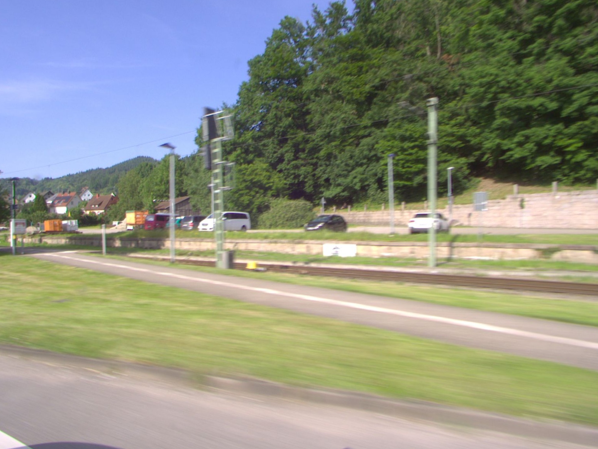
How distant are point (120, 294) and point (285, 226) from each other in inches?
1455

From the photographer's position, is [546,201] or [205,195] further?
[205,195]

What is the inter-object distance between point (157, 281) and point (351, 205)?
50.7 m

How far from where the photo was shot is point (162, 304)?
23.8 ft

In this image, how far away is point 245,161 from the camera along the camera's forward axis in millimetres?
58750

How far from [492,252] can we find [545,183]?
2530cm

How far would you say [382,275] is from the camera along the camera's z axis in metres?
16.2

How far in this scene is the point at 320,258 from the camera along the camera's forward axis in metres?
22.4

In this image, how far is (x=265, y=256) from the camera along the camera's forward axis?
24.2 m

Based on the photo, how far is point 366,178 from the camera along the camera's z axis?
53.8 meters

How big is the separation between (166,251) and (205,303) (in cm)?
2368

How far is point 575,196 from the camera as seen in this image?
33.8 m

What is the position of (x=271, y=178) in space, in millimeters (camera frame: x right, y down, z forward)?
(-3895, -6180, 52883)

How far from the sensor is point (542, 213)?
3525 centimetres

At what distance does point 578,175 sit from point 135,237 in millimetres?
41001

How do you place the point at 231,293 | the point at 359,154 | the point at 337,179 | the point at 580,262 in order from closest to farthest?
the point at 231,293 < the point at 580,262 < the point at 359,154 < the point at 337,179

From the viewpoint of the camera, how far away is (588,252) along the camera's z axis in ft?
56.9

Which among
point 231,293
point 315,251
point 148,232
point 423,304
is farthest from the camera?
point 148,232

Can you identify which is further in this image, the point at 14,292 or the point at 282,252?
the point at 282,252

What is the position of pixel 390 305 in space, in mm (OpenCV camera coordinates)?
(1760, 1500, 7471)

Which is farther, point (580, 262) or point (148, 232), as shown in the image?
point (148, 232)

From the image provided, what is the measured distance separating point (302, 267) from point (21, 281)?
11.3 metres

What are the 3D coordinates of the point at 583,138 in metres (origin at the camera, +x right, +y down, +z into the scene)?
(24.66, -7.15, 35.15)
